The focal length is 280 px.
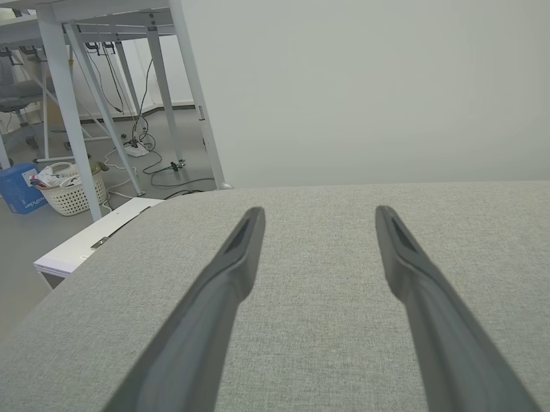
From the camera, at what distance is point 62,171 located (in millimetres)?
1390

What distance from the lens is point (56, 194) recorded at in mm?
1296

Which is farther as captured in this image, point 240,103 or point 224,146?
point 224,146

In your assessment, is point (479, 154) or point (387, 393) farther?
point (479, 154)

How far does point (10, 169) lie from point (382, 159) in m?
1.700

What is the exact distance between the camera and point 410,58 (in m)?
0.512

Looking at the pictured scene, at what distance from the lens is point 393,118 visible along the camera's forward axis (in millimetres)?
583

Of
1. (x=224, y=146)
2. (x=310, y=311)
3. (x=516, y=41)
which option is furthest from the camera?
(x=224, y=146)

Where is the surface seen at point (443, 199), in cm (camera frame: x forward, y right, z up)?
(36.7, 23.7, 0.9)

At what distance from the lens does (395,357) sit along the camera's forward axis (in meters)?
0.203

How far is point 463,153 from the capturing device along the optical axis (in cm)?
57.9

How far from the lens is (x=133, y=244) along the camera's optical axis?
40.9 centimetres

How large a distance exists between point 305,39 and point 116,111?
253.9 centimetres

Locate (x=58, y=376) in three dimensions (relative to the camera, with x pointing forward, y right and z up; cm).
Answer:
(24.7, -17.9, -14.2)

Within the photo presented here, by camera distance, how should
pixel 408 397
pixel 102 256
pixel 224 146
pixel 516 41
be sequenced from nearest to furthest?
1. pixel 408 397
2. pixel 102 256
3. pixel 516 41
4. pixel 224 146

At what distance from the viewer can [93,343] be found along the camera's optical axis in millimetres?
269

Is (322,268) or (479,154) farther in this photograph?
(479,154)

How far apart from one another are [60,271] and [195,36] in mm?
624

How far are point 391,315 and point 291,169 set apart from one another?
1.729 ft

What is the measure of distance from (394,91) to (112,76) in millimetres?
2603

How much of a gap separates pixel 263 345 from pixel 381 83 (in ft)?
1.778

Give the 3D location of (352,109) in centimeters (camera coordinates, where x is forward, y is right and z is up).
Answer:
(59.6, 17.1, 21.5)

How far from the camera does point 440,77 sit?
1.686ft
